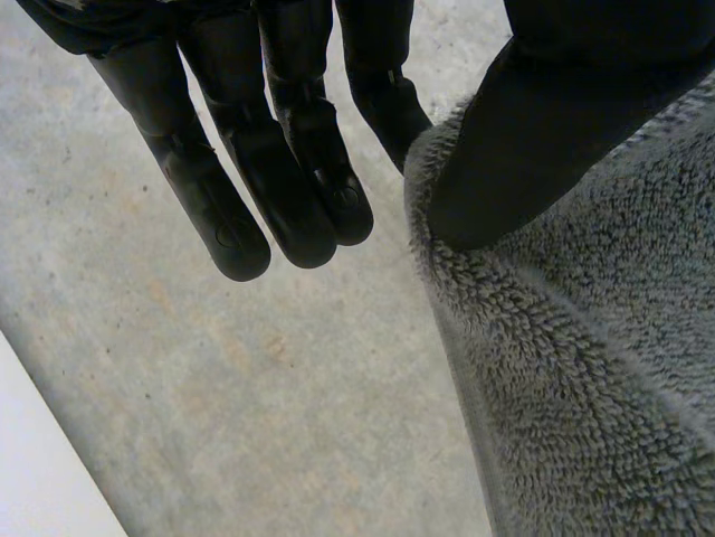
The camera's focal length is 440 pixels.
The estimated depth of the point at [393, 352] from the camera is 658 mm.
The camera sees the point at [430, 323] at a depth of 665 mm.
In camera coordinates, the point at [355, 501] has a depth of 626 mm.
The distance between the camera and the point at [137, 321] comes out to 664 mm.
